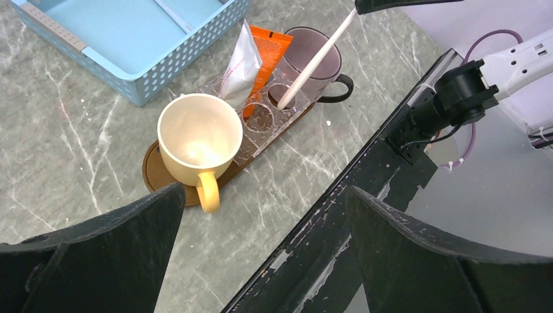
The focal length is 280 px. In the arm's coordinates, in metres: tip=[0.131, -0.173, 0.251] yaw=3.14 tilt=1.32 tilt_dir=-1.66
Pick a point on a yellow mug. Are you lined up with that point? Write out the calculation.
Yellow mug: at (200, 133)
Going straight down, the gripper lands at: (208, 245)
Error right in the image ≈ -0.031 m
Error up in the image ≈ 0.122 m
Image right, in the arm's axes = (cos(yaw), sin(yaw)) = (cos(3.14), sin(3.14)) = (-1.000, 0.002)
Image up, in the arm's axes = (-sin(yaw), cos(yaw)) = (-0.002, -1.000)
Move = error right × image right + error up × image up = -0.031 × (-1.000, 0.002) + 0.122 × (-0.002, -1.000) = (0.031, -0.122) m
Goal = tip + move = (0.131, -0.173) + (0.031, -0.122) = (0.162, -0.295) m
Distance to move = √(0.031² + (-0.122)²) = 0.126 m
Lined up (within 0.02 m)? 0.126 ≥ 0.02, so no
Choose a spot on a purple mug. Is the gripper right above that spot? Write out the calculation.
Purple mug: at (310, 39)
Going straight down, the gripper lands at: (208, 245)
Error right in the image ≈ 0.101 m
Error up in the image ≈ 0.277 m
Image right, in the arm's axes = (cos(yaw), sin(yaw)) = (cos(3.14), sin(3.14)) = (-1.000, 0.002)
Image up, in the arm's axes = (-sin(yaw), cos(yaw)) = (-0.002, -1.000)
Move = error right × image right + error up × image up = 0.101 × (-1.000, 0.002) + 0.277 × (-0.002, -1.000) = (-0.102, -0.277) m
Goal = tip + move = (0.131, -0.173) + (-0.102, -0.277) = (0.029, -0.450) m
Distance to move = √((-0.102)² + (-0.277)²) = 0.295 m
Lined up (within 0.02 m)? 0.295 ≥ 0.02, so no
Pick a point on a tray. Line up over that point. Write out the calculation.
Tray: at (118, 35)
Going straight down, the gripper lands at: (208, 245)
Error right in the image ≈ -0.166 m
Error up in the image ≈ 0.293 m
Image right, in the arm's axes = (cos(yaw), sin(yaw)) = (cos(3.14), sin(3.14)) = (-1.000, 0.002)
Image up, in the arm's axes = (-sin(yaw), cos(yaw)) = (-0.002, -1.000)
Move = error right × image right + error up × image up = -0.166 × (-1.000, 0.002) + 0.293 × (-0.002, -1.000) = (0.165, -0.293) m
Goal = tip + move = (0.131, -0.173) + (0.165, -0.293) = (0.296, -0.466) m
Distance to move = √(0.165² + (-0.293)²) = 0.336 m
Lined up already (within 0.02 m)? 0.336 ≥ 0.02, so no
